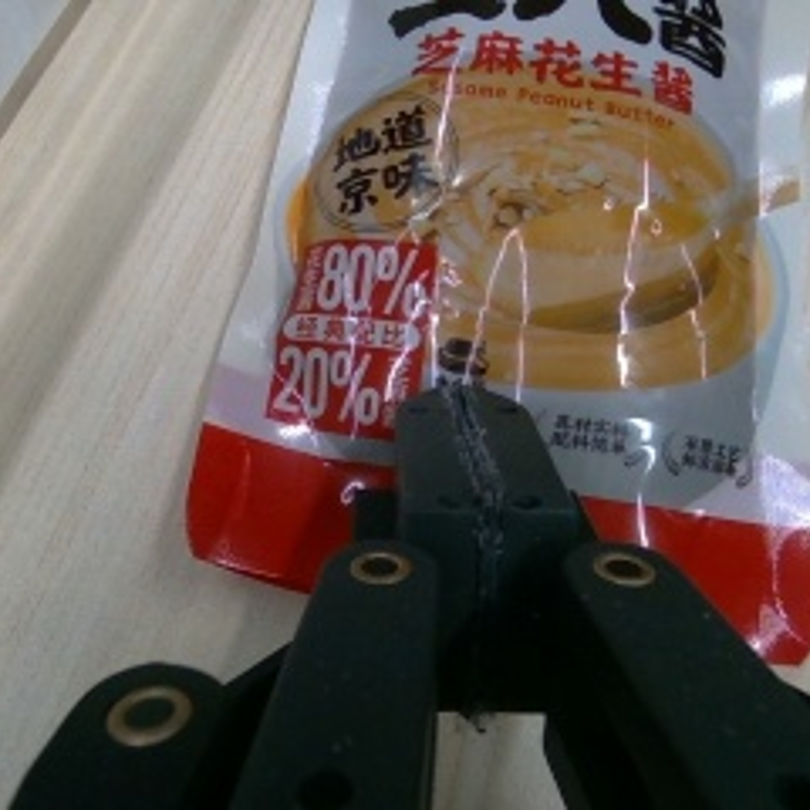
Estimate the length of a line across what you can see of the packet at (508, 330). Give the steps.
Real size ≈ 9.7 cm
Edge pixels: (227, 330), (801, 330)
Size in pixels = 801 − 227 = 574 px
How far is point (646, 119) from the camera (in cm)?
11.4
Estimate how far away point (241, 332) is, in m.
0.116
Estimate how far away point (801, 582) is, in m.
0.103
